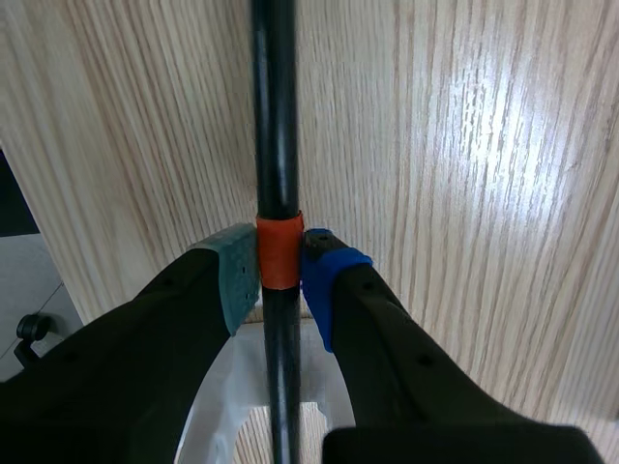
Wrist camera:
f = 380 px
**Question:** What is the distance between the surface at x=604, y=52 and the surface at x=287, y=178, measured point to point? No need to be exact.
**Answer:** 10 centimeters

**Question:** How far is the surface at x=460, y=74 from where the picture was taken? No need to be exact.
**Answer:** 11 centimeters

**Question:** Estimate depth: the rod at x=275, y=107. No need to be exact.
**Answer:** 9 centimeters

